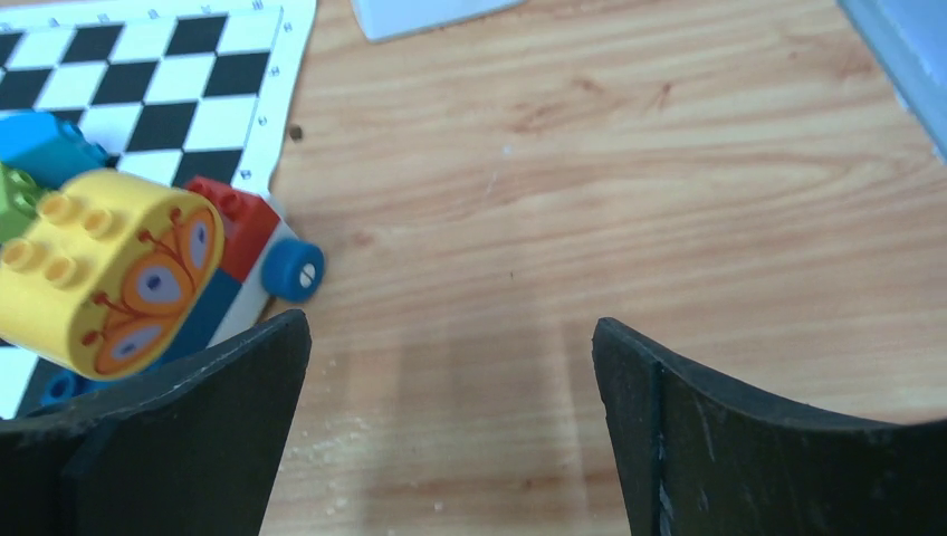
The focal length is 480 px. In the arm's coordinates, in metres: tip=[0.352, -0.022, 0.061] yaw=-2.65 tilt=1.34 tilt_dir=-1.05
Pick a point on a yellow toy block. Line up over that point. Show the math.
Yellow toy block: pixel (109, 265)
Where the gripper would land: (469, 364)
Offset right in the image ≈ -0.092 m
Offset up in the image ≈ 0.008 m
Image right, in the arm's axes = (cos(yaw), sin(yaw)) = (cos(-2.65), sin(-2.65)) = (-0.882, -0.472)
Image up, in the arm's axes = (-sin(yaw), cos(yaw)) = (0.472, -0.882)
Move = offset right × image right + offset up × image up = -0.092 × (-0.882, -0.472) + 0.008 × (0.472, -0.882) = (0.085, 0.036) m
Target = tip + move = (0.352, -0.022) + (0.085, 0.036) = (0.437, 0.014) m
Distance to move = √(0.085² + 0.036²) = 0.092 m
Already lined up (within 0.02 m)? 0.092 ≥ 0.02, so no
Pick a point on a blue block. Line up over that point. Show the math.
Blue block: pixel (47, 150)
Where the gripper would land: (469, 364)
Offset right in the image ≈ -0.209 m
Offset up in the image ≈ 0.105 m
Image right, in the arm's axes = (cos(yaw), sin(yaw)) = (cos(-2.65), sin(-2.65)) = (-0.882, -0.472)
Image up, in the arm's axes = (-sin(yaw), cos(yaw)) = (0.472, -0.882)
Move = offset right × image right + offset up × image up = -0.209 × (-0.882, -0.472) + 0.105 × (0.472, -0.882) = (0.234, 0.006) m
Target = tip + move = (0.352, -0.022) + (0.234, 0.006) = (0.586, -0.016) m
Distance to move = √(0.234² + 0.006²) = 0.234 m
Already lined up (within 0.02 m)? 0.234 ≥ 0.02, so no
